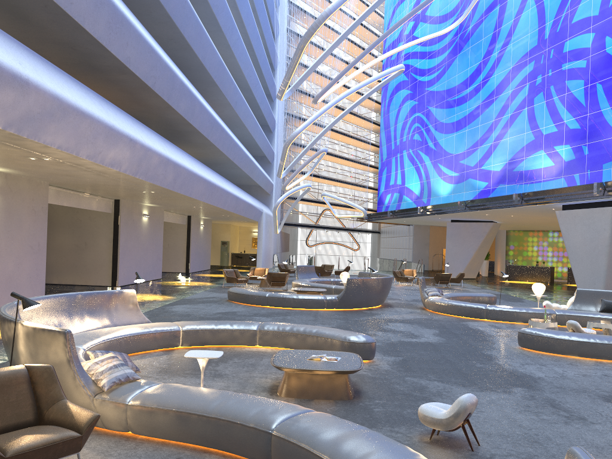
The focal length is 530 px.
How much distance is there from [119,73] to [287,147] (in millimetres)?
13943

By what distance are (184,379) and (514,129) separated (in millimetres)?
25720

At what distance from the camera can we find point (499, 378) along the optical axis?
7927mm

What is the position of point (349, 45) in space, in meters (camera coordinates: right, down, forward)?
(4.89, -22.53, 58.93)

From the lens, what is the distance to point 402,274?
2814 cm

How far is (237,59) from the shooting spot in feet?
87.8

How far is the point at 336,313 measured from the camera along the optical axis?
49.0 feet

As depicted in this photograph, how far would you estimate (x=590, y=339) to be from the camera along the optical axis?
9.54 meters

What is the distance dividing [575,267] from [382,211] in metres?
18.4

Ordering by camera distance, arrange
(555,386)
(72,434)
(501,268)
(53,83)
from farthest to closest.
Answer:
1. (501,268)
2. (53,83)
3. (555,386)
4. (72,434)

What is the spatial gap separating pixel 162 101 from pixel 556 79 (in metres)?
18.4

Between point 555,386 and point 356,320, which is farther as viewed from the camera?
point 356,320

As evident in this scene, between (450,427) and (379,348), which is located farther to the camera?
(379,348)

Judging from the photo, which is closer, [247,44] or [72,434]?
[72,434]

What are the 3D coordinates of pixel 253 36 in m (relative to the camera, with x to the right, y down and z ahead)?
(-3.05, -12.34, 30.93)

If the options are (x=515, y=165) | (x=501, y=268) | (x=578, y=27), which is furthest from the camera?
(x=501, y=268)

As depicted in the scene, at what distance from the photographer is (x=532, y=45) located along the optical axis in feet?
88.3

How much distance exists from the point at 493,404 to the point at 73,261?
18.4 metres

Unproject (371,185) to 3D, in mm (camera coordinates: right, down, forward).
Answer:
(7761, -7356, 62815)

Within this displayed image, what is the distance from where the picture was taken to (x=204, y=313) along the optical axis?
13.9m

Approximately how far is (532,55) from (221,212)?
58.3ft

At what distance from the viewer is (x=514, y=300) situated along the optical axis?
837 inches

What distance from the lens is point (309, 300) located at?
15.4 meters
